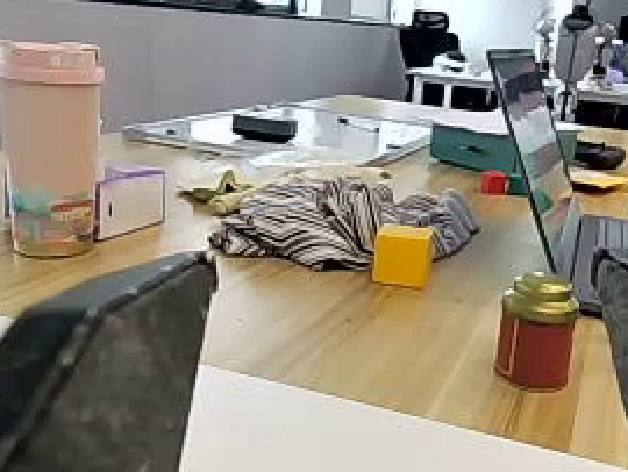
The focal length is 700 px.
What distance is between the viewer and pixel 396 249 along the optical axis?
0.605 metres

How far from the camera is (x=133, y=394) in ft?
0.252

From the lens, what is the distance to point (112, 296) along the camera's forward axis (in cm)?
7.7

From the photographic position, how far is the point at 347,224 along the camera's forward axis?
693 millimetres

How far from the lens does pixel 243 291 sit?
581 mm

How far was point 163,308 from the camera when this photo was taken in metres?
0.085

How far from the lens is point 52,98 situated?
0.615 m

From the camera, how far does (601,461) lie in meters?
0.373

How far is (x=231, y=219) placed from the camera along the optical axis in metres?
0.699
